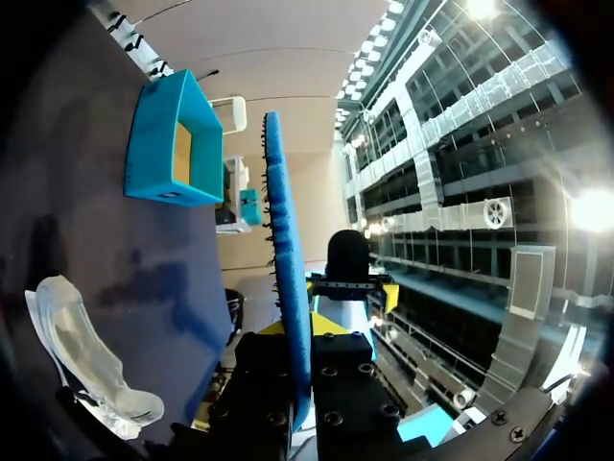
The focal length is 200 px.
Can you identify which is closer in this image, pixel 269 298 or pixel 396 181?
pixel 269 298

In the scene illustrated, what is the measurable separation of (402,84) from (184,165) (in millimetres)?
5966

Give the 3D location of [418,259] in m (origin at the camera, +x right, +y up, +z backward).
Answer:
(3.579, -0.764, -5.662)

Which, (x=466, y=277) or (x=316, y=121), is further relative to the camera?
(x=466, y=277)

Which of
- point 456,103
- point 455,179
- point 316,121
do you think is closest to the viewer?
point 316,121

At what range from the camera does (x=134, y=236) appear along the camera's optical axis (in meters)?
0.339

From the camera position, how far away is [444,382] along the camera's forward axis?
356.9 centimetres

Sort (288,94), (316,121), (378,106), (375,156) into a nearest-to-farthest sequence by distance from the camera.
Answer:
(288,94) < (316,121) < (378,106) < (375,156)

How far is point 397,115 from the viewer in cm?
492.5

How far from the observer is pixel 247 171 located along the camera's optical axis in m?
2.262

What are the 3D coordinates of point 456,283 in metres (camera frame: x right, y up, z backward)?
(4.086, -1.305, -4.270)

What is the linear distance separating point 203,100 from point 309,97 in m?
2.085

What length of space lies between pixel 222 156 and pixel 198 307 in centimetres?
56.0

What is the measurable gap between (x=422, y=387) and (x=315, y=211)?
653.5 centimetres

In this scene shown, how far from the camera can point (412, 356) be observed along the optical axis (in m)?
5.021

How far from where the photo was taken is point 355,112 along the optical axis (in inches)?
249.06

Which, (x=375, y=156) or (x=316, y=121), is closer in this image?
(x=316, y=121)

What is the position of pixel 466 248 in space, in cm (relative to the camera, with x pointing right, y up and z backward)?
(405.7, -32.0, -390.8)

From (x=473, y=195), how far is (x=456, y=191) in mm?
479

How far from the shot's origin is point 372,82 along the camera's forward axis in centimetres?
484.4

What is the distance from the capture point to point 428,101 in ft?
12.006

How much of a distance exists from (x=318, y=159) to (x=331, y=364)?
2.797 m

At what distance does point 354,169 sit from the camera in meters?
7.312
